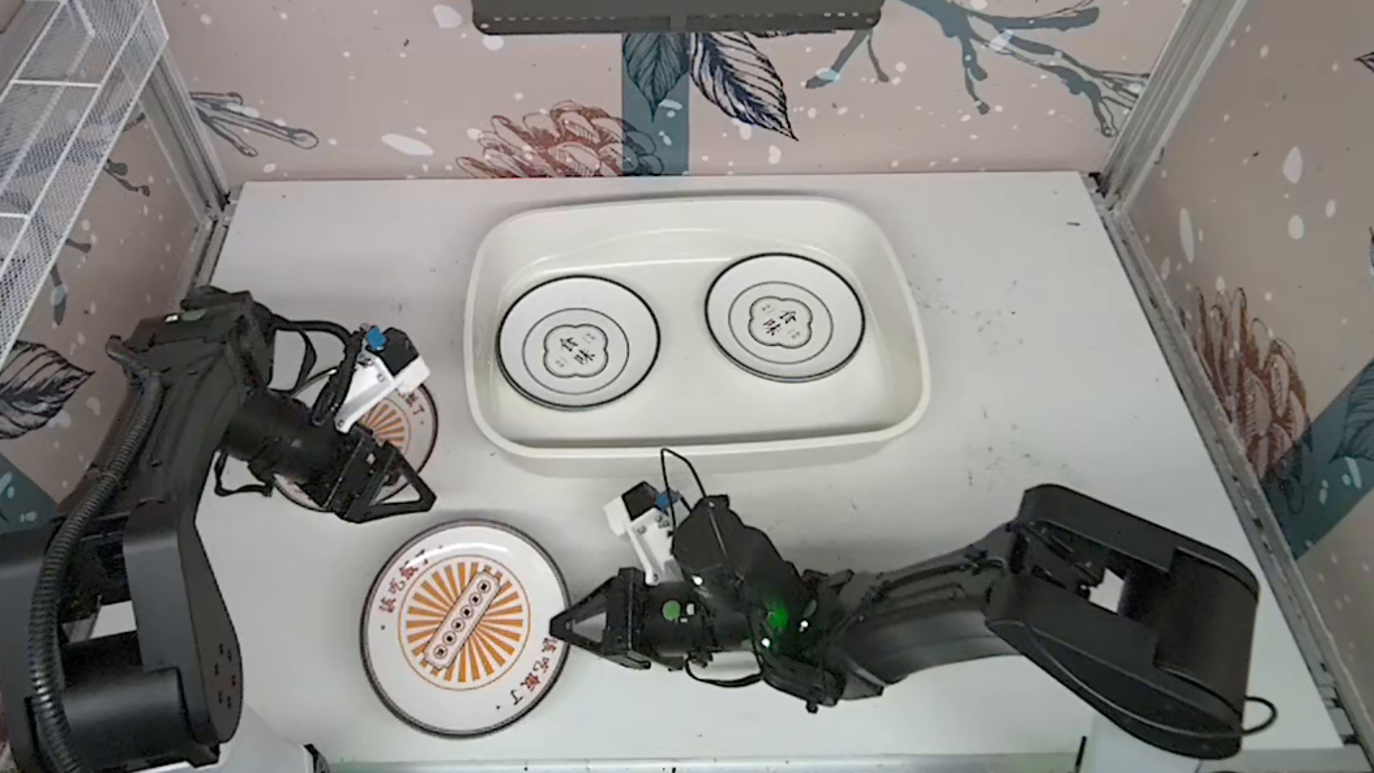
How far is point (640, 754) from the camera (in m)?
0.81
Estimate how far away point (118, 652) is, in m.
0.47
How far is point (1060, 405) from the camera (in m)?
1.02
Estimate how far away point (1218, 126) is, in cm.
106.5
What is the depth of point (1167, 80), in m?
1.13
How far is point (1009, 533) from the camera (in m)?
0.54
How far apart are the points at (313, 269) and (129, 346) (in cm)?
54.0
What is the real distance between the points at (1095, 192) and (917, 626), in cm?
86.9
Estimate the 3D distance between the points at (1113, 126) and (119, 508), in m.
1.19
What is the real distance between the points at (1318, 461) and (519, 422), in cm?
78.4
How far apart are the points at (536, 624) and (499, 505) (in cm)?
15.9
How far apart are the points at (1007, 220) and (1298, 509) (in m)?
0.44
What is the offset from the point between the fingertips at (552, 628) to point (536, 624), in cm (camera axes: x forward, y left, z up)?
0.6, 1.4, 0.1
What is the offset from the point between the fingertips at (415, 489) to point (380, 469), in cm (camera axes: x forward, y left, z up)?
-8.4, 1.0, 3.5
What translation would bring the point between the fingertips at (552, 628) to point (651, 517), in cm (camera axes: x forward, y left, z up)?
-0.4, -8.6, 9.7
